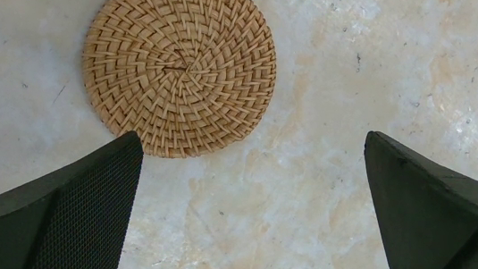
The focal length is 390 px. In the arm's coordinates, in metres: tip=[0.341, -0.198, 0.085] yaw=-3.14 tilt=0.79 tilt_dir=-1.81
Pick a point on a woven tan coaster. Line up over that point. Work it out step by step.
Woven tan coaster: at (179, 63)
Going straight down, the gripper lands at: (225, 115)
Error right in the picture ~ -0.024 m
Error up in the picture ~ 0.028 m
Picture right, in the arm's axes = (cos(yaw), sin(yaw)) = (cos(-3.14), sin(-3.14)) = (-1.000, -0.002)
Picture up, in the arm's axes = (-sin(yaw), cos(yaw)) = (0.002, -1.000)
Move = error right * picture right + error up * picture up = -0.024 * (-1.000, -0.002) + 0.028 * (0.002, -1.000) = (0.024, -0.028) m
New position = tip + move = (0.341, -0.198) + (0.024, -0.028) = (0.365, -0.226) m
Length of the move = sqrt(0.024**2 + (-0.028)**2) = 0.037 m
Lined up before the move (within 0.02 m)? 0.037 >= 0.02, so no
